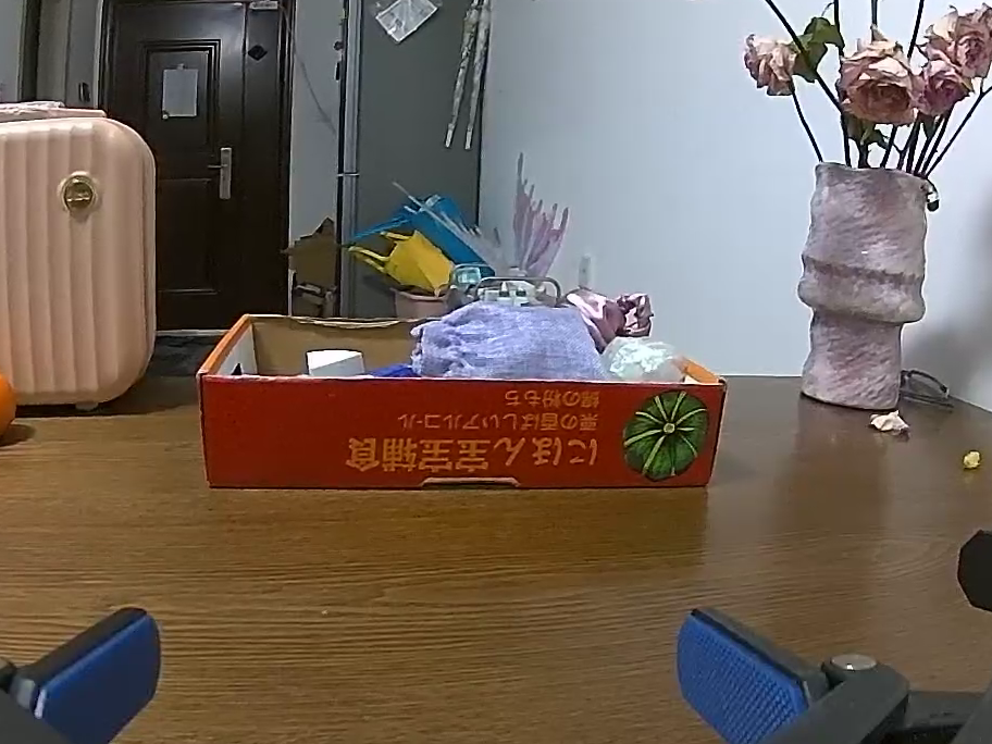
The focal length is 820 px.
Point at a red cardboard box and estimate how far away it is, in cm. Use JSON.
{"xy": [276, 428], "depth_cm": 47.3}
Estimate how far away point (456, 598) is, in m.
0.366
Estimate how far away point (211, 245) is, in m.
4.751
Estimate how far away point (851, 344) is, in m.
0.721
